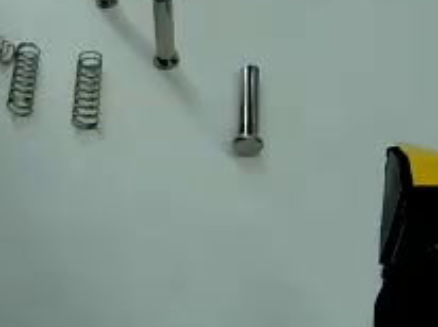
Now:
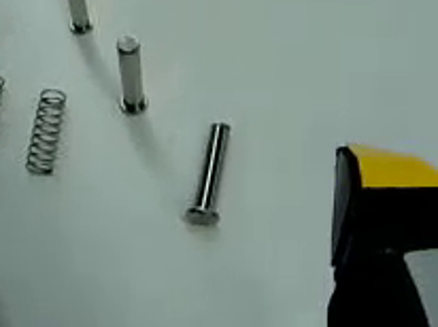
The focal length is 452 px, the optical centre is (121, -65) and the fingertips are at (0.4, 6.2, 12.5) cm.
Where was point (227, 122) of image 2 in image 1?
[256, 64]
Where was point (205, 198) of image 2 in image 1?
[246, 127]
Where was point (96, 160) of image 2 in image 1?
[137, 111]
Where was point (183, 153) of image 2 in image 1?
[219, 97]
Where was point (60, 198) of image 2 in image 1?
[107, 148]
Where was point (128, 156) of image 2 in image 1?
[167, 104]
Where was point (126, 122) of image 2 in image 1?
[161, 75]
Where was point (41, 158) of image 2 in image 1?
[85, 114]
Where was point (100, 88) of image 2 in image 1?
[133, 49]
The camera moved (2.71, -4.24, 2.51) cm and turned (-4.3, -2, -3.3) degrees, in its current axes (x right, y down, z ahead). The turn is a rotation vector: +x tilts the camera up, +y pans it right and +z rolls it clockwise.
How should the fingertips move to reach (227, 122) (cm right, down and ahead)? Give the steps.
Match in image 1: (256, 64)
Lens distortion: too large to triangulate
Depth: about 24.6 cm
Right of the camera: about 6.3 cm
Down from the camera: about 11.1 cm
Offset = (right, down, depth) - fingertips = (6.3, 11.1, 24.6) - (0.4, 6.2, 12.5) = (5.9, 4.9, 12.1) cm
Between the fingers? no
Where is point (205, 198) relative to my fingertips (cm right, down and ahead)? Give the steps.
Match in image 1: (246, 127)
Lens distortion: too large to triangulate
Depth: about 20.1 cm
Right of the camera: about 4.3 cm
Down from the camera: about 13.5 cm
Offset = (right, down, depth) - fingertips = (4.3, 13.5, 20.1) - (0.4, 6.2, 12.5) = (3.9, 7.3, 7.6) cm
Between the fingers? no
